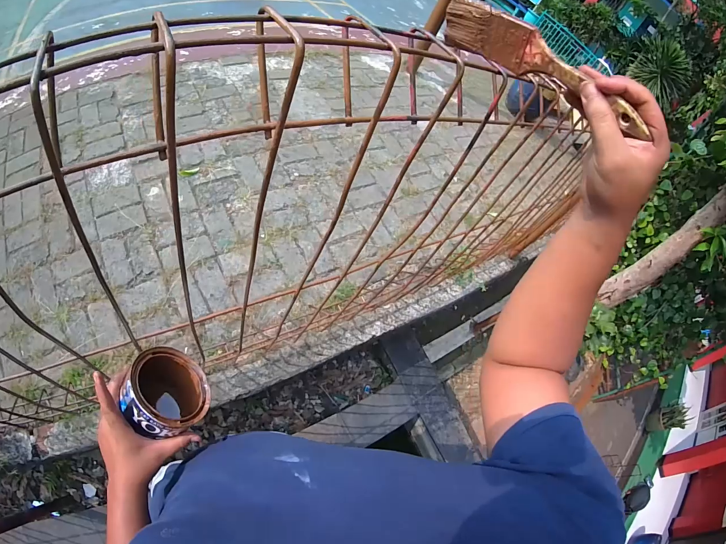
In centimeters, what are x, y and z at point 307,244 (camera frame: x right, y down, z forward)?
(-21.7, -10.9, 136.3)

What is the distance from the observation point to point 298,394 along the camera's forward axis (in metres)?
1.481

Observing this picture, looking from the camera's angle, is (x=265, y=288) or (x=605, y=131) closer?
(x=605, y=131)

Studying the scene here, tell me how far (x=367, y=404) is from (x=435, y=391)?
1.319 feet

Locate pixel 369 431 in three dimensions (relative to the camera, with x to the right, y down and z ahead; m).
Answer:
(0.042, 0.711, 1.457)

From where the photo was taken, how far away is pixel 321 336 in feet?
3.862

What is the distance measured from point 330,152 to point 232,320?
38.58 inches

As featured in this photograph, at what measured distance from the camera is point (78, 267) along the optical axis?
924 mm

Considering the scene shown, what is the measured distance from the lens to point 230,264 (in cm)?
120.3

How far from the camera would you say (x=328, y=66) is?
2.028 metres

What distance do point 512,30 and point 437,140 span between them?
1988mm

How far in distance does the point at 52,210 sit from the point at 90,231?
21.6cm

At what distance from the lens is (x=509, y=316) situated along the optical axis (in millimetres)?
360

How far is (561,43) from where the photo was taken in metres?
5.996

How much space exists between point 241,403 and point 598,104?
148.7 centimetres

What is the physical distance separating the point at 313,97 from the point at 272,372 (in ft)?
5.034

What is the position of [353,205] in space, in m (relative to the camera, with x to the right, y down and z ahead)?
(-0.041, -0.301, 1.570)

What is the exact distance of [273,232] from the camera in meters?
1.325

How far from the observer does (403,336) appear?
1.678 meters
